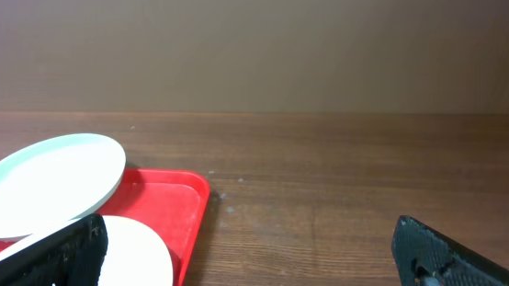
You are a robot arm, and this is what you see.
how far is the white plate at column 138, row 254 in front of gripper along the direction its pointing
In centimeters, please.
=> 14.0cm.
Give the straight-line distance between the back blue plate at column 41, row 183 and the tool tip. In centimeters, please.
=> 42.3cm.
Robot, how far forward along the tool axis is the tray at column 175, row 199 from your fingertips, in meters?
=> 0.236m.
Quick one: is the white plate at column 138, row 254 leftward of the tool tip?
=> Yes.
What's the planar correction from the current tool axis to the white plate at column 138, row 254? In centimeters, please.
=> Left: 11.2cm; down: 17.3cm.
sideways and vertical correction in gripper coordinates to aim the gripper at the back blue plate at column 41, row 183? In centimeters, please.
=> Left: 28.6cm; down: 17.6cm.
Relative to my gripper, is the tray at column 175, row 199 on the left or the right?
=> Left.
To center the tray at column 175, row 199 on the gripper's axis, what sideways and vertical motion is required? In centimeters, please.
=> Left: 9.9cm; down: 18.3cm.
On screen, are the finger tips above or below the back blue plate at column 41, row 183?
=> Below.
